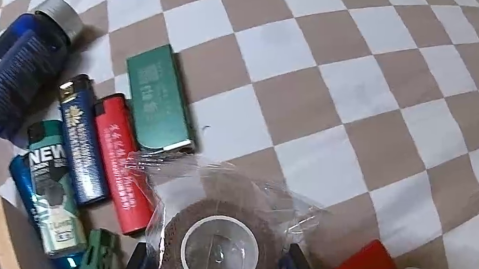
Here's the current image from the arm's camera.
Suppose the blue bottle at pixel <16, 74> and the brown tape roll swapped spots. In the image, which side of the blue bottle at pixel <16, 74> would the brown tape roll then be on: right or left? Left
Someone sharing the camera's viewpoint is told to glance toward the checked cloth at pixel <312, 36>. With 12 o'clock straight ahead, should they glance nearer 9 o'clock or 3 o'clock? 3 o'clock
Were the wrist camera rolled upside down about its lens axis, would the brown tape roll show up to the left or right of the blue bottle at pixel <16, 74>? Left
